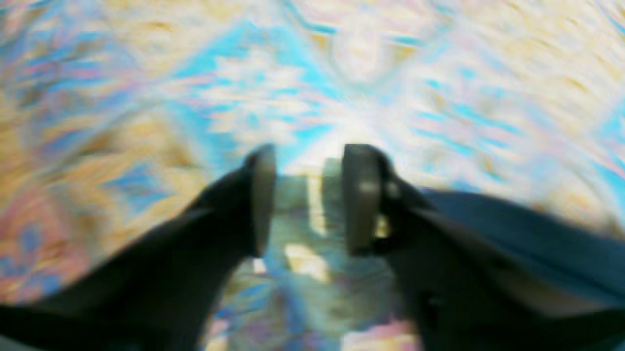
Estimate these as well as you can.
Depth of the spot at <68, 108> from the viewer, in centimeters?
=> 16.6 cm.
Under 40 cm from the camera, the spot at <191, 41>?
=> Yep.
How far is the spot at <268, 78> from the spot at <191, 41>, in centimeters?
=> 5.6 cm.
